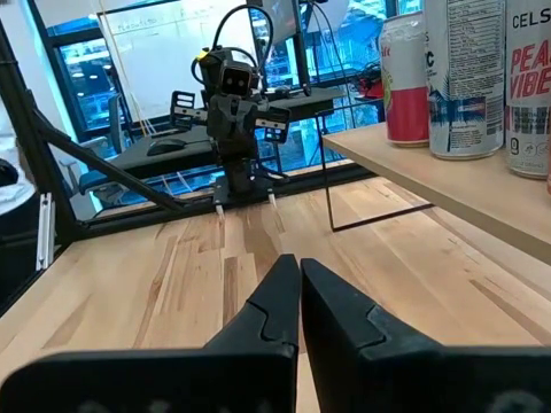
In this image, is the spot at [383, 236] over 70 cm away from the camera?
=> No
